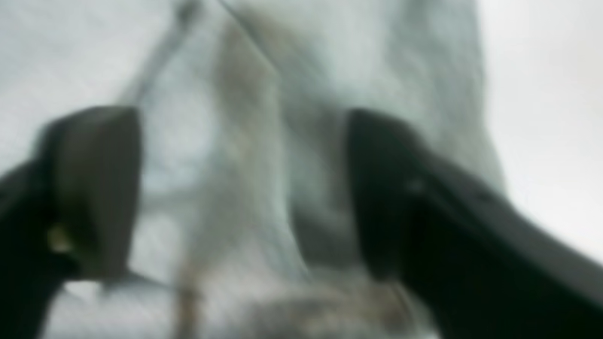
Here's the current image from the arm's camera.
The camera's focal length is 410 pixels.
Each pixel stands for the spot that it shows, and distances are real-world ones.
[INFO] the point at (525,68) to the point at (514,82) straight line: 0.2 inches
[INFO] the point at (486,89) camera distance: 5.4 inches
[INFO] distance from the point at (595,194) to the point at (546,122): 1.0 inches
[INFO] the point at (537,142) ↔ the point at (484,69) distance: 1.1 inches
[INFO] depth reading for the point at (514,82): 5.5 inches
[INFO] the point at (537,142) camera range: 5.5 inches
